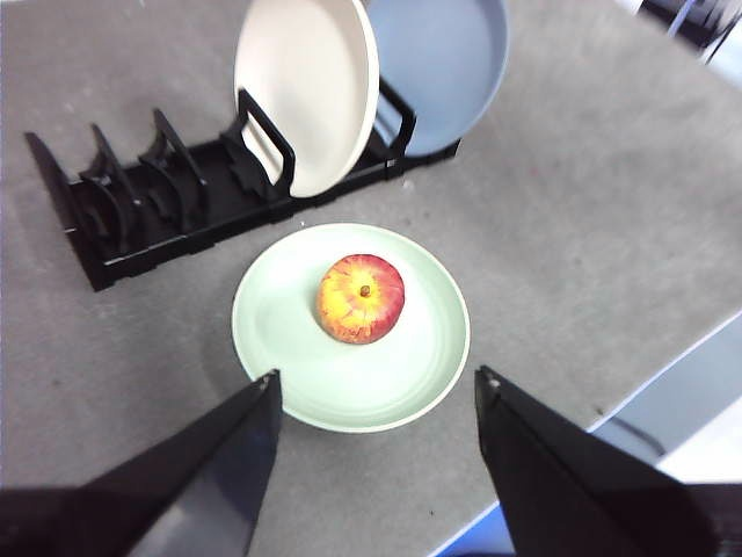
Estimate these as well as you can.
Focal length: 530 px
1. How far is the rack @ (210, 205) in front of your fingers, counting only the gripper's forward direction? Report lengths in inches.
13.2in
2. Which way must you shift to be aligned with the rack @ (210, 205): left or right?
left
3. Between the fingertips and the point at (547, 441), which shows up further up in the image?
the fingertips
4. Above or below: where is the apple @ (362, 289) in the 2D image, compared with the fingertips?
above
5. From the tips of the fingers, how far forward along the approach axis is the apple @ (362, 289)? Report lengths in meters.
0.260m
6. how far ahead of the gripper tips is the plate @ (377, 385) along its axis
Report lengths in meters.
0.257m
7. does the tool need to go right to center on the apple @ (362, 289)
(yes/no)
no
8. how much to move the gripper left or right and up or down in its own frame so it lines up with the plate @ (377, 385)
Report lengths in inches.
left: 0.1in, down: 6.3in
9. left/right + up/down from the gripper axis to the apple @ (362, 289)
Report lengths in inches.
left: 0.5in, down: 3.0in
